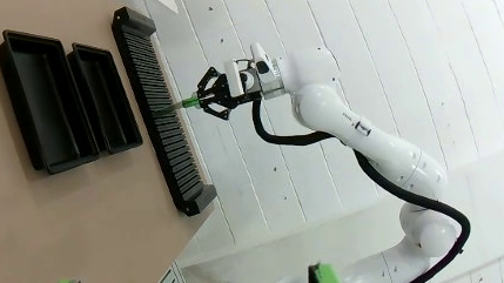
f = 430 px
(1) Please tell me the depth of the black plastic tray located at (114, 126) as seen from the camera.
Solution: 74.1 centimetres.
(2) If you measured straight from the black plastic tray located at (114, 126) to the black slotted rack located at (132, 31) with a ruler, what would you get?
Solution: 29.9 centimetres.
